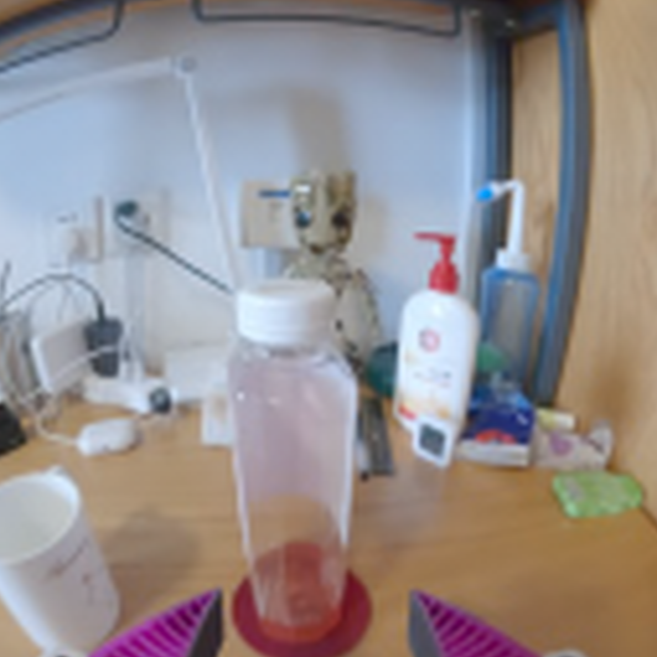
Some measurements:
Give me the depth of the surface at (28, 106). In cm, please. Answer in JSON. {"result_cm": 37.3}
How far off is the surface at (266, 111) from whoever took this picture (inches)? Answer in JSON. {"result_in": 20.6}
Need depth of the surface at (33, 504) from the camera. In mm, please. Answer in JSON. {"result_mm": 214}
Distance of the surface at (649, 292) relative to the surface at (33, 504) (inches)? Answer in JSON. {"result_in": 19.7}
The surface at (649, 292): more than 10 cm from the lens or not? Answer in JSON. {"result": true}
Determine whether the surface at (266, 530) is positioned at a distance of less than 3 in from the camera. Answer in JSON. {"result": false}
